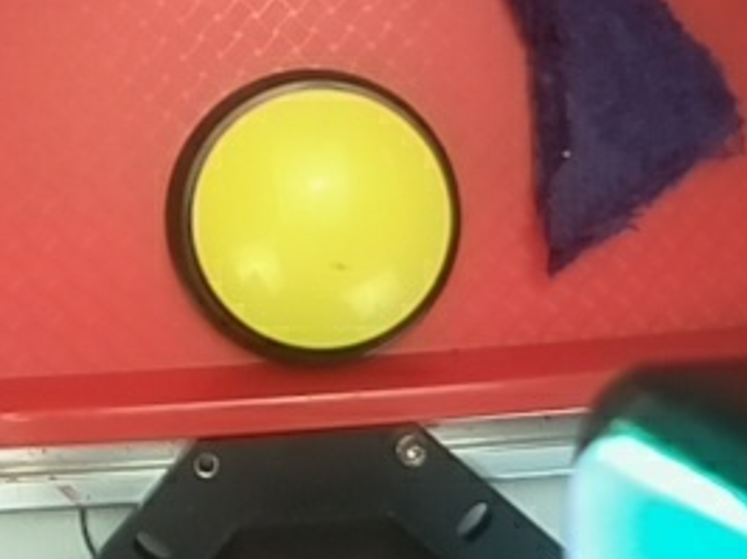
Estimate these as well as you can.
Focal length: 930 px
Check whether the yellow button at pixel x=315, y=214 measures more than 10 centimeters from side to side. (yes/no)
no
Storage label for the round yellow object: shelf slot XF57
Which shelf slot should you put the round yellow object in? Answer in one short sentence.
It should go in shelf slot XF57.
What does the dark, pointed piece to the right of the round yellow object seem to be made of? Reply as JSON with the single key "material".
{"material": "fabric"}
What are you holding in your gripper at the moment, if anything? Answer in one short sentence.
I don't appear to be holding anything in view.
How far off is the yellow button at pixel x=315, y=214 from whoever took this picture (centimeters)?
25.2 centimeters
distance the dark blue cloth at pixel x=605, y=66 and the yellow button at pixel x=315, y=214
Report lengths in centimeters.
10.1 centimeters
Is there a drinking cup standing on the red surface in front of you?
No, there isn't.
